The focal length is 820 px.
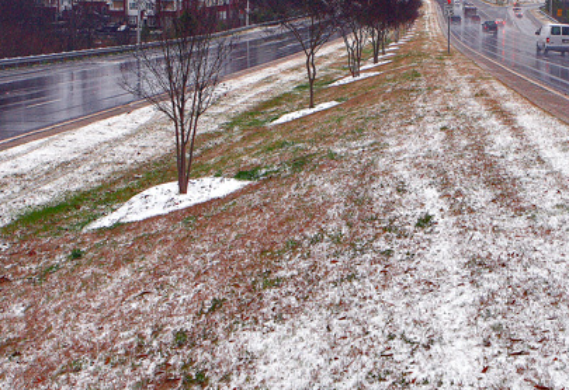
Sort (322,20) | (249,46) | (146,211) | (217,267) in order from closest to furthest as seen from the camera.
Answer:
(217,267)
(146,211)
(322,20)
(249,46)

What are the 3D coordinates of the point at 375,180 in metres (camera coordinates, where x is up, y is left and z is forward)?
(0.22, -1.39, 12.46)

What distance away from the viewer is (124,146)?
826 inches

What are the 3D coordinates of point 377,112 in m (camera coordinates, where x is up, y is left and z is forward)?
(1.99, -2.26, 19.93)

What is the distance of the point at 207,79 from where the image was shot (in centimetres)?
1573

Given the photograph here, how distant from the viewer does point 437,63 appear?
109 feet

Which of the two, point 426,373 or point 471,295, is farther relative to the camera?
point 471,295

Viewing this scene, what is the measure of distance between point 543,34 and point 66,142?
41728 mm

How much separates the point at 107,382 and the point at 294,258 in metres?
2.87

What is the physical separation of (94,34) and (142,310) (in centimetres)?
7247

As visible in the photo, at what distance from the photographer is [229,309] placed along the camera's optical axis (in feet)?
27.6

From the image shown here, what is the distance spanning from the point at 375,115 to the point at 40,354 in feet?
41.2

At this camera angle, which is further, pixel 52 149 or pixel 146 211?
pixel 52 149

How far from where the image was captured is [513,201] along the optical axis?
10.5m

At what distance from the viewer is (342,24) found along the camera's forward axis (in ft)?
108

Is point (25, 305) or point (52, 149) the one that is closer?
point (25, 305)

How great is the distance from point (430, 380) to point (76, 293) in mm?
5080

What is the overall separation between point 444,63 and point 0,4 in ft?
140

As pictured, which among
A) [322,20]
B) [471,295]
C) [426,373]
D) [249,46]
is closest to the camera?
[426,373]

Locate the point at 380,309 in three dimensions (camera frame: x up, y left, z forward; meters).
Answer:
(-1.08, -0.90, 7.66)

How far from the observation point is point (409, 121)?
57.9 feet

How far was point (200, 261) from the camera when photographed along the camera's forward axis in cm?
1014

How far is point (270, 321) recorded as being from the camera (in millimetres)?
7913
